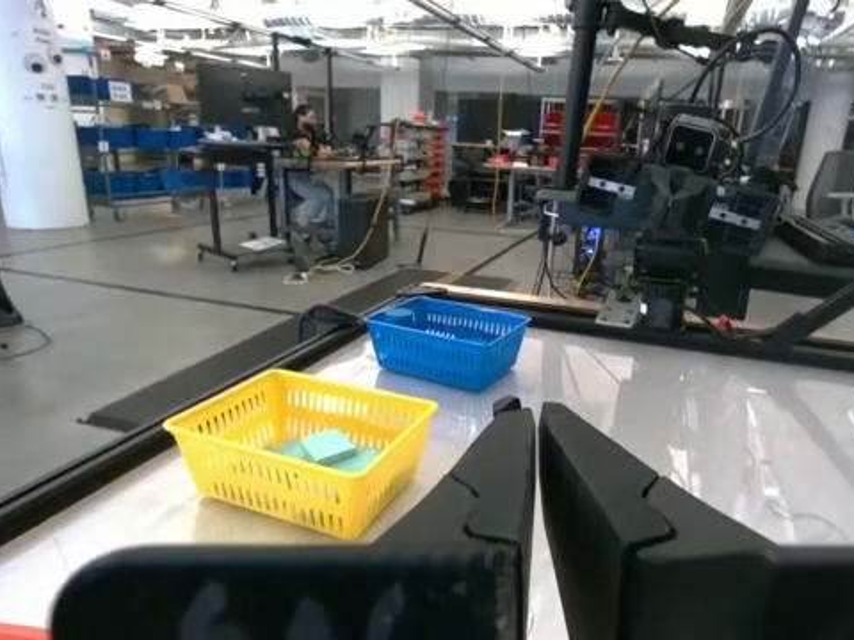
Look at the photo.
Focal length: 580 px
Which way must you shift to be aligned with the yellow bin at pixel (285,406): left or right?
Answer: left
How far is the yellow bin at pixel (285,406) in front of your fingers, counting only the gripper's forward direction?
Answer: approximately 31.2 cm
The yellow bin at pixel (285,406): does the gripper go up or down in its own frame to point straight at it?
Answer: down
